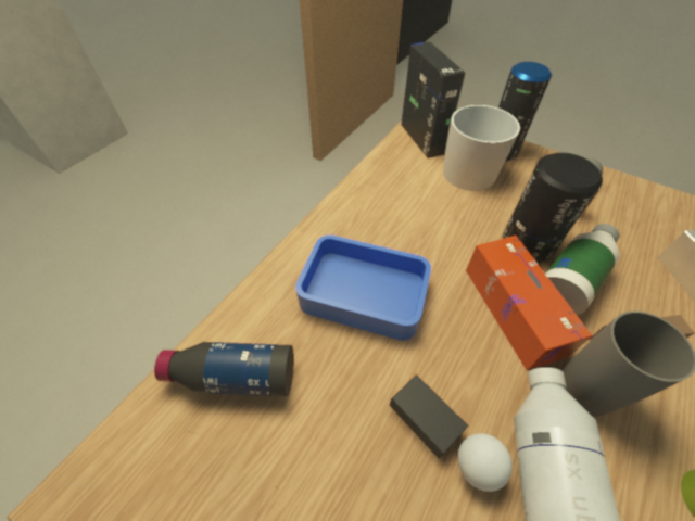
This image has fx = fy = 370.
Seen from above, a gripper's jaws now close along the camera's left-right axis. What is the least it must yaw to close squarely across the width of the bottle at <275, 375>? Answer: 88 deg
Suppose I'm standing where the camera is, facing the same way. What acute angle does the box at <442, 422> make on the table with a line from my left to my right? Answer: 49 deg
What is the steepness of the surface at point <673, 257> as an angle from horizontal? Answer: 90 deg
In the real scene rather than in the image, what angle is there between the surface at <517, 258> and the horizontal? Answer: 0 deg
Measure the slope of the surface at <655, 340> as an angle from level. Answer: 89 deg
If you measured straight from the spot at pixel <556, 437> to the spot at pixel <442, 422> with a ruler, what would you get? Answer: 89mm
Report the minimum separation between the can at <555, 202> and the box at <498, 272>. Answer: 17mm
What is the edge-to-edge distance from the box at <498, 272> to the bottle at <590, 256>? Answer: 5mm
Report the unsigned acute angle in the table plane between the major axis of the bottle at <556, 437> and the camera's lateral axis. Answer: 81 deg
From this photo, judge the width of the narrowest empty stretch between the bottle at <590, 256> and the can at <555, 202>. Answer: 7mm
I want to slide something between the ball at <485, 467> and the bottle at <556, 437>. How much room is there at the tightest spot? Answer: 6mm
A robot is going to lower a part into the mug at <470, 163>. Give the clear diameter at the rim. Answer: 86mm
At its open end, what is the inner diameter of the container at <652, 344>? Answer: 56mm
